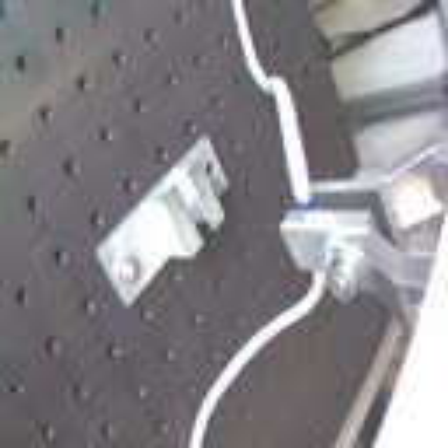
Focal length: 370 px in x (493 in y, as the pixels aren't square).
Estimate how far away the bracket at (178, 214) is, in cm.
21.7
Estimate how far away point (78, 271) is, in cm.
19.5
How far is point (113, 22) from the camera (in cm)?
20.7
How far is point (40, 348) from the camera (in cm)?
18.2
